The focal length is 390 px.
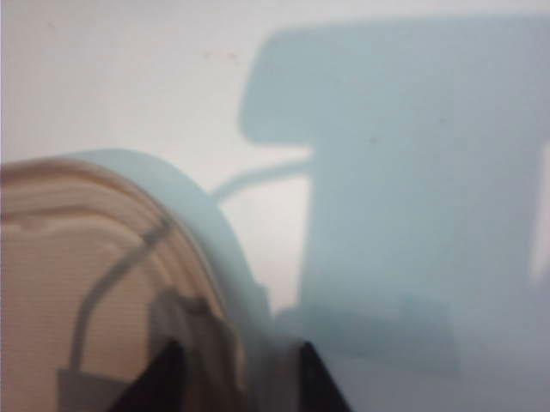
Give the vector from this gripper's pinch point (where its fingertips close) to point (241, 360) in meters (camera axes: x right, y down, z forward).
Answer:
(-0.002, 0.006, 0.013)

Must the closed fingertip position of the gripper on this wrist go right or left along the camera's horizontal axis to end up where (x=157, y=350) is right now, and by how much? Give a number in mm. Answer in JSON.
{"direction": "left", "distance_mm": 27}

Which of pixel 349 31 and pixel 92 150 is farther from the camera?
pixel 92 150

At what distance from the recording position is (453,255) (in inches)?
3.82

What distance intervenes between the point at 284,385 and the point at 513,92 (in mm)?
97

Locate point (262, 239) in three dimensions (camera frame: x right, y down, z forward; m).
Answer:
(-0.005, 0.010, 0.111)

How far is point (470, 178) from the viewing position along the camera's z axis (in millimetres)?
94

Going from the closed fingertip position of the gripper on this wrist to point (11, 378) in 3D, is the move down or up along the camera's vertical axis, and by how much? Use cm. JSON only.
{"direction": "down", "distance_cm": 2.3}

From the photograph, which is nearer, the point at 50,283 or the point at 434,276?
the point at 434,276

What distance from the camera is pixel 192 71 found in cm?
11.2

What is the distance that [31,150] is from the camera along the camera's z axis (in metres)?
0.132

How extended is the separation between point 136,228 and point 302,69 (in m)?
0.066

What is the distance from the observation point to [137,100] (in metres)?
0.118

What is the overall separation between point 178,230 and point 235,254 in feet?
0.058

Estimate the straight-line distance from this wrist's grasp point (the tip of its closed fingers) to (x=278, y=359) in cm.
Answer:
2.1

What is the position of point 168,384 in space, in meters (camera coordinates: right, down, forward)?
(-0.024, 0.038, 0.083)

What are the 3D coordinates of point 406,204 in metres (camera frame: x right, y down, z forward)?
(0.032, 0.000, 0.099)

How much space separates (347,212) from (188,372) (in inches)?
2.54

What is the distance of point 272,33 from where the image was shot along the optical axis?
0.104 m

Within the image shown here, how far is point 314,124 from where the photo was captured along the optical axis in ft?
0.340

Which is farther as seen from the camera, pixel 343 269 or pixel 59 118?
pixel 59 118

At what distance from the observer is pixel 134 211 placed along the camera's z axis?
11.6cm

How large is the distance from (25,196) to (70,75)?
0.041 meters

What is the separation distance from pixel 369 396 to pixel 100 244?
0.090 metres

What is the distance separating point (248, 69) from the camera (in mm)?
107
